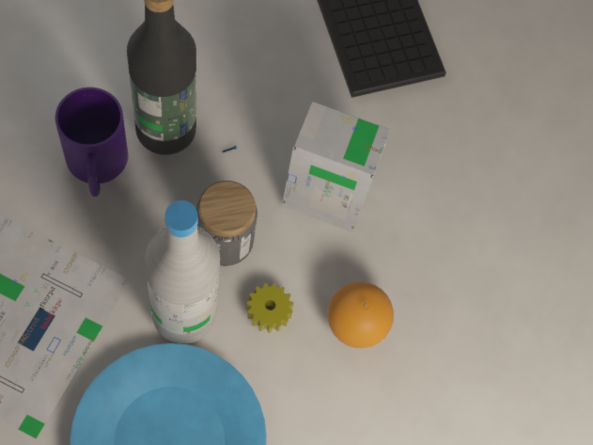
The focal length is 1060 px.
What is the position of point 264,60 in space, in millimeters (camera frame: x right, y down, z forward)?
(-42, -211, 1381)

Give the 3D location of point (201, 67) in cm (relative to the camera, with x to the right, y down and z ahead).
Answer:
(-12.3, -20.0, 136.9)

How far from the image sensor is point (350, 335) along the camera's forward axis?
3.928 feet

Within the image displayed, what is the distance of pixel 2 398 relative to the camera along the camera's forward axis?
119.0cm

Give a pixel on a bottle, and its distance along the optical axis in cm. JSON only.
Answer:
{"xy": [182, 276], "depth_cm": 104.1}

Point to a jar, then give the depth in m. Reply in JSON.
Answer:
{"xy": [228, 219], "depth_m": 1.178}

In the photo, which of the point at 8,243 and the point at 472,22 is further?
the point at 472,22

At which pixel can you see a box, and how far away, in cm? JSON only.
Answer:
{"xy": [333, 166], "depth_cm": 115.9}

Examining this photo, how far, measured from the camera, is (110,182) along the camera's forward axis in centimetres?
129.9

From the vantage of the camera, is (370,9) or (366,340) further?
(370,9)

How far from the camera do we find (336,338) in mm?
1251

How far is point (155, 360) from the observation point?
1206 mm

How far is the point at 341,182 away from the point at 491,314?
0.258 m

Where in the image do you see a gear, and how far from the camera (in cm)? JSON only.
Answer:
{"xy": [265, 314], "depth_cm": 123.0}

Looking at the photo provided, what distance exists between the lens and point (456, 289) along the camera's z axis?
1.287m

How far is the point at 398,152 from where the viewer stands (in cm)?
134.9

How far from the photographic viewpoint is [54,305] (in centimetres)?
123.5

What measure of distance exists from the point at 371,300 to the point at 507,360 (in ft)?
0.631

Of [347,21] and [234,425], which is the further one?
[347,21]

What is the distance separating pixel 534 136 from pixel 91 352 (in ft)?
2.042

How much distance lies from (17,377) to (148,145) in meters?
0.320
